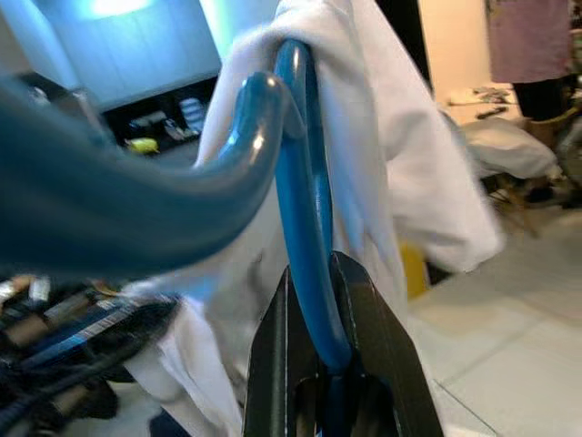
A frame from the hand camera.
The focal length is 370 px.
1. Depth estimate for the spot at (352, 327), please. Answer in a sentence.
Relative to the camera, the spot at (352, 327) sits at a depth of 7.0 centimeters.
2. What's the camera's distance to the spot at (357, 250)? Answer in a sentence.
From the lens, the spot at (357, 250) is about 12.3 centimeters away.
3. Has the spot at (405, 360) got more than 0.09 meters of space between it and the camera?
no
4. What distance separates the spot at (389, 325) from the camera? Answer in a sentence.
The estimated depth of the spot at (389, 325) from the camera is 7.1 centimeters.
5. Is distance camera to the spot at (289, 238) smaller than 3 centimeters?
no
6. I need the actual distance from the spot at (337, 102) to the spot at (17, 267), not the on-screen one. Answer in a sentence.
The 3D distance between the spot at (337, 102) and the spot at (17, 267) comes to 8.2 centimeters.
